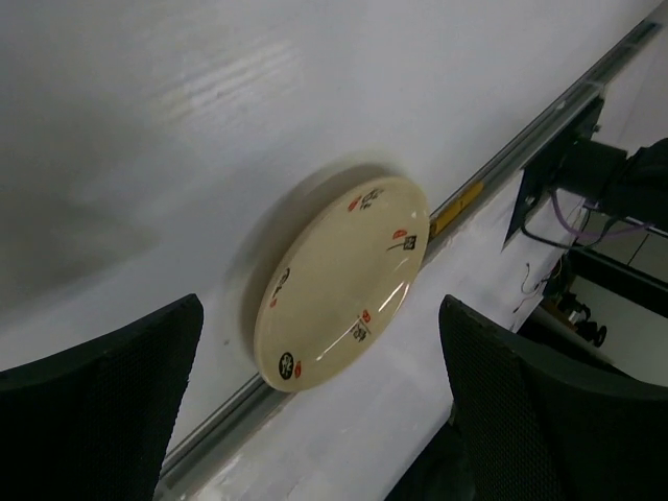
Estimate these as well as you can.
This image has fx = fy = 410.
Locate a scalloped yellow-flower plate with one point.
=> Not found
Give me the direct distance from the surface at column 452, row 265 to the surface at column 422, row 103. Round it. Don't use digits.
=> Twenty centimetres
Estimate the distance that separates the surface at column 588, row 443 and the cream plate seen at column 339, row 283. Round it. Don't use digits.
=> Twenty-one centimetres
